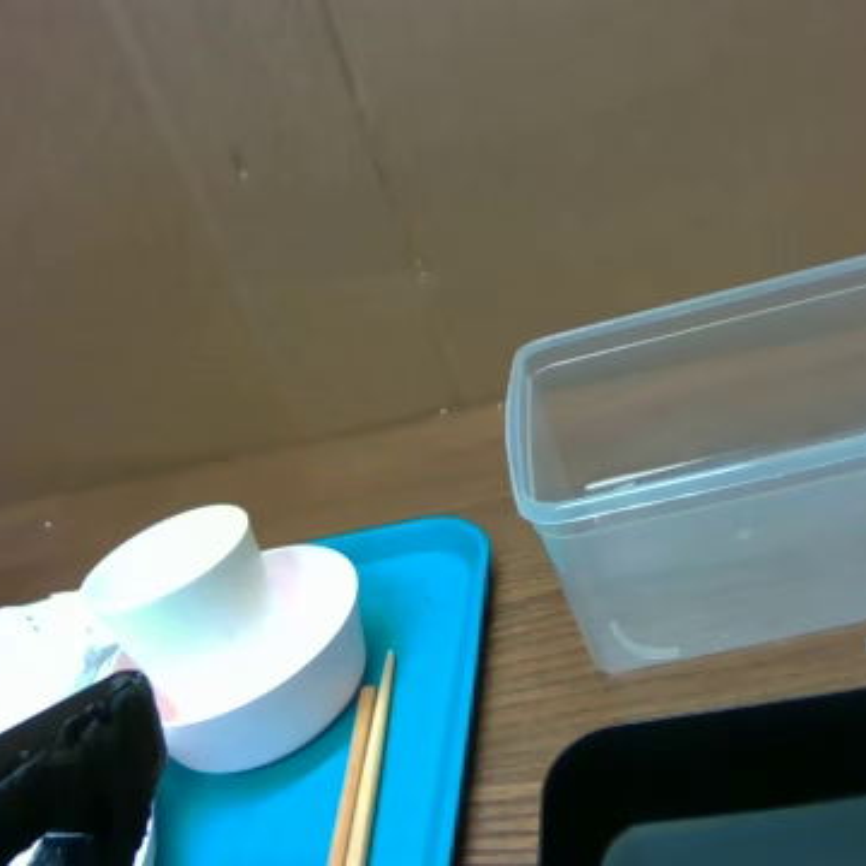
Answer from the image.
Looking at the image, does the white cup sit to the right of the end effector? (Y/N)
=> N.
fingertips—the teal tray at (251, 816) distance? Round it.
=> ~11 inches.
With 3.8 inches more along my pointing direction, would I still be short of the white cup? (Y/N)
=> Y.
